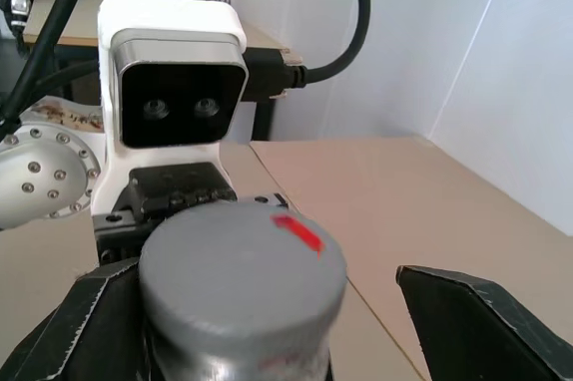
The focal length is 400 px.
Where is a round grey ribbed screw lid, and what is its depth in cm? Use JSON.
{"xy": [241, 284], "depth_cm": 8.3}
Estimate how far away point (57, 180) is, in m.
0.214
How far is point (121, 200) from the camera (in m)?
0.156
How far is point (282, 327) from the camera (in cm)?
7.7
